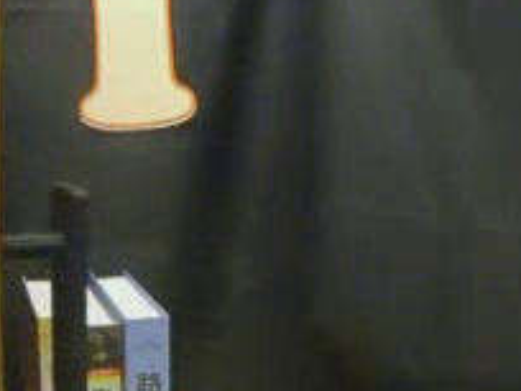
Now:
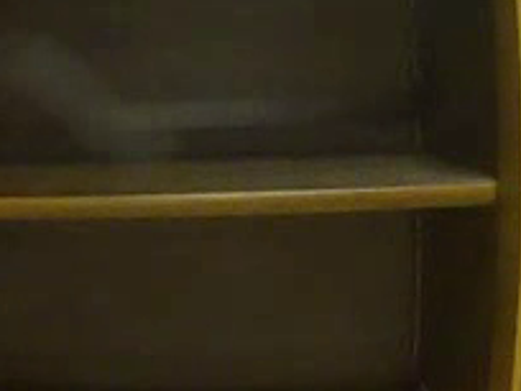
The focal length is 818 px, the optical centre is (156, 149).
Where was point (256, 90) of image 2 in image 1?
out of view
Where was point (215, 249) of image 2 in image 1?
out of view
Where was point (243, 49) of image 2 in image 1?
out of view
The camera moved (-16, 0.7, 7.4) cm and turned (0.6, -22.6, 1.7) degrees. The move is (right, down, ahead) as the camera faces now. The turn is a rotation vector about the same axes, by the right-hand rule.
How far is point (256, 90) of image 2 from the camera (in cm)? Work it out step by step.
Match in image 1: out of view, so can't triangulate
Estimated depth ≈ 78.6 cm
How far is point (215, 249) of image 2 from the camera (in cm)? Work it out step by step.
Match in image 1: out of view, so can't triangulate
Estimated depth ≈ 82.2 cm
